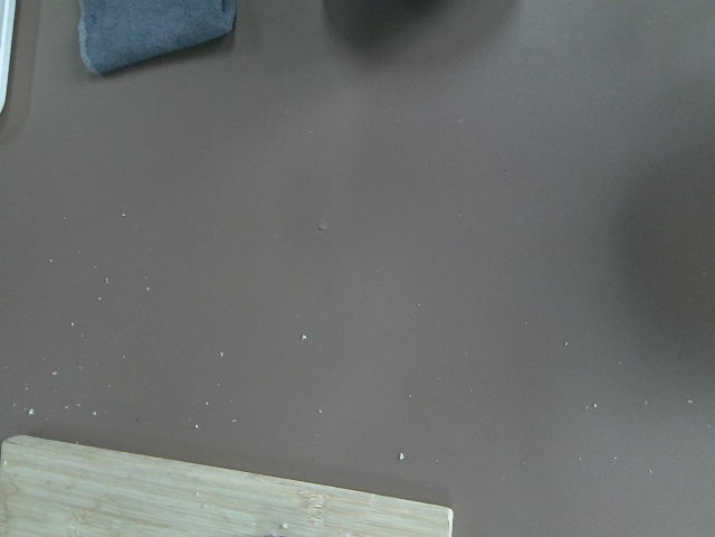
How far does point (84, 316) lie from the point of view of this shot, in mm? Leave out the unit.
395

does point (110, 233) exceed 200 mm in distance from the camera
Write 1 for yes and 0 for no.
1

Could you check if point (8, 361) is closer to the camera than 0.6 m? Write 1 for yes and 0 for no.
1

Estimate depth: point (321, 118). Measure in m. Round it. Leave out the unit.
0.36

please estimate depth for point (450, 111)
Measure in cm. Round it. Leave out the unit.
34

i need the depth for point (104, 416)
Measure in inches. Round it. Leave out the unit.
15

